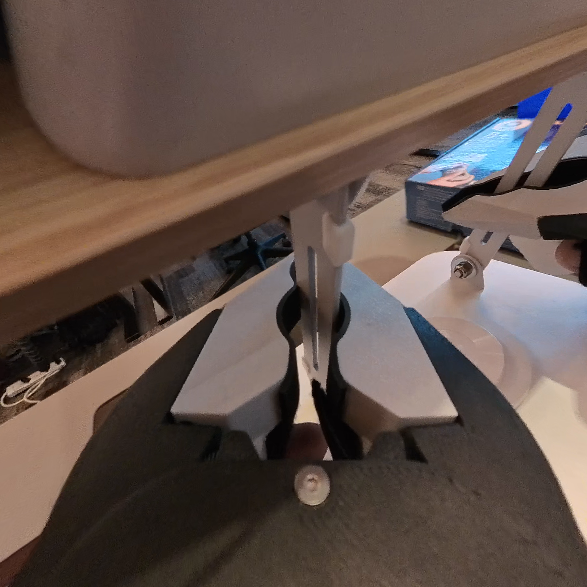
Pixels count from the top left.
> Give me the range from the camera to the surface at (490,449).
Around 0.056 m.
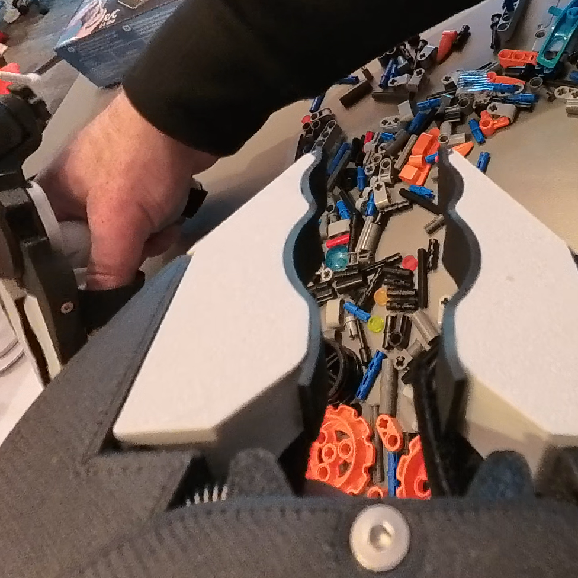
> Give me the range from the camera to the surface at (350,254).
Around 0.260 m.
